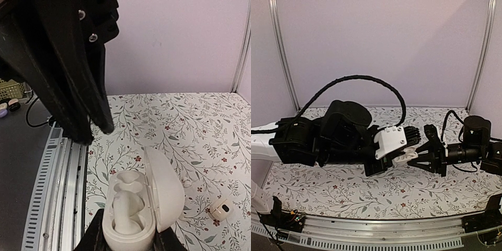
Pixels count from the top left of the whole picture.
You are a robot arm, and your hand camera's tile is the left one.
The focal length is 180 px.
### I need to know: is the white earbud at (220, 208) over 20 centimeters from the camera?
Yep

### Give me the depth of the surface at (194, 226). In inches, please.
Approximately 12.2 inches

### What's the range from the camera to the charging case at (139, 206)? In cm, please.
Approximately 7.8 centimeters

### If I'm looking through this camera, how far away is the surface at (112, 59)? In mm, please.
Approximately 700 millimeters

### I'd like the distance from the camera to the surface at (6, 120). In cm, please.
Approximately 60.5 centimeters

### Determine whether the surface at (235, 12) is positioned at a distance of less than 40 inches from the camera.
Yep

